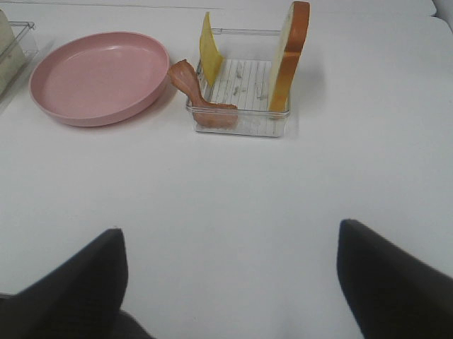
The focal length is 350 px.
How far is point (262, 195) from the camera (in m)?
0.41
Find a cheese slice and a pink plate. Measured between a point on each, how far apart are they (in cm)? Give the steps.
Cheese slice: at (208, 49), depth ≈ 52.7 cm
Pink plate: at (99, 73), depth ≈ 56.2 cm
Difference across the image ≈ 17.6 cm
Depth difference = 56.2 − 52.7 = 3.5 cm
Distance = √(difference across the image² + depth difference²) = √(17.6² + 3.5²) = 17.9 cm
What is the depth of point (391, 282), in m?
0.09
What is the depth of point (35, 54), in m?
0.61
